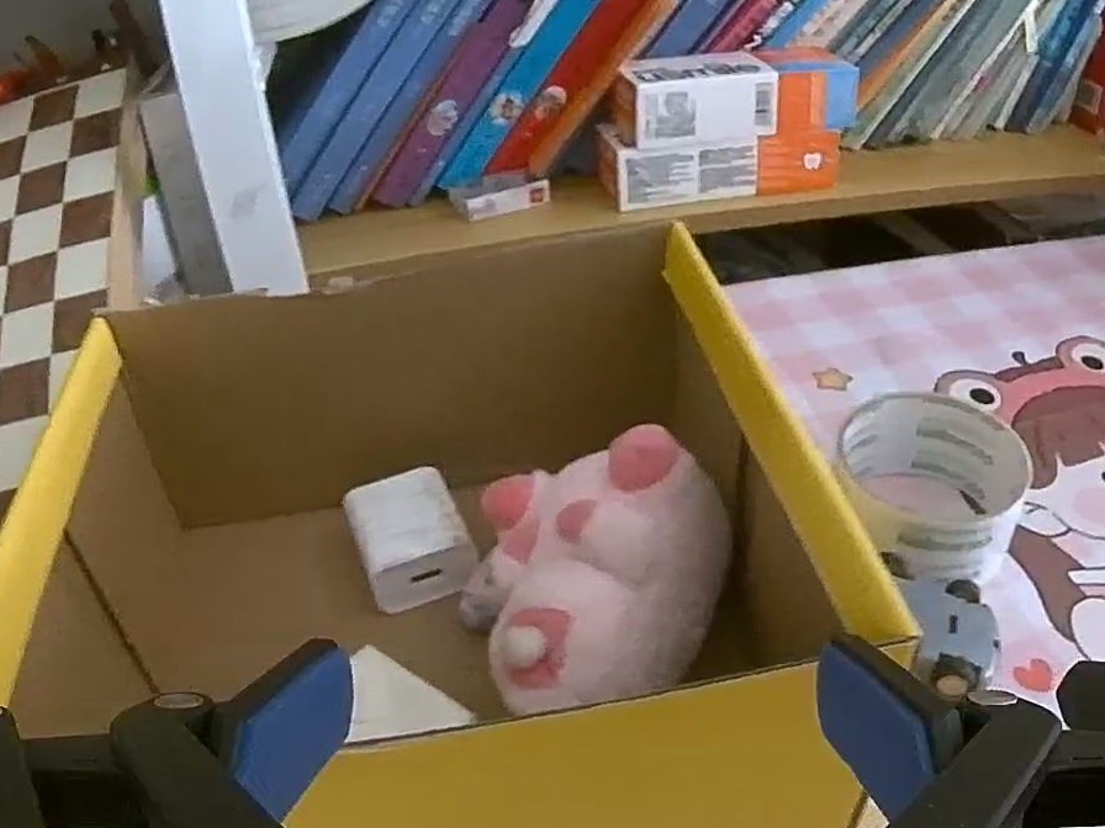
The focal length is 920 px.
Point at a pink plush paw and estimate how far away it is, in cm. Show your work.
Pixel: (643, 455)
Opposite edges: (613, 486), (667, 432)
Apparent size = sqrt((667 - 613)**2 + (486 - 432)**2) = 76 px
True size ~ 2.4 cm
Distance from the camera = focal length * true size / apparent size = 920 * 2.4 / 76 = 29.1 cm
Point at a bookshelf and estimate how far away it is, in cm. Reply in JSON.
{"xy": [1061, 160], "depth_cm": 60.2}
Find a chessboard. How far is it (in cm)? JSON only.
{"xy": [19, 233], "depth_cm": 40.6}
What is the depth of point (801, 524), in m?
0.243
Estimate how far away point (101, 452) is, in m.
0.309
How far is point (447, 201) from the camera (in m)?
0.557
